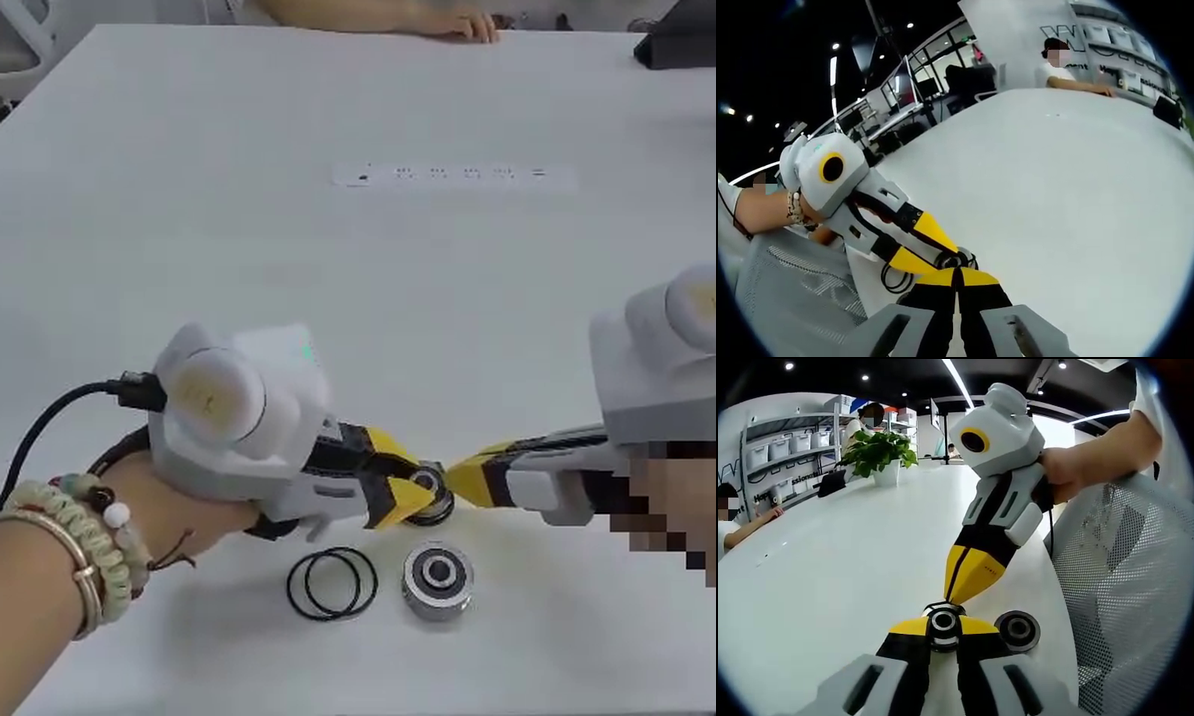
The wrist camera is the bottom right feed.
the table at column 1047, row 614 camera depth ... 0.142 meters
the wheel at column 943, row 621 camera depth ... 0.123 meters
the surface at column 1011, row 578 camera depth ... 0.194 meters
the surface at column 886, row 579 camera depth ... 0.188 meters
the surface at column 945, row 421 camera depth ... 1.764 meters
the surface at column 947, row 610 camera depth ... 0.130 meters
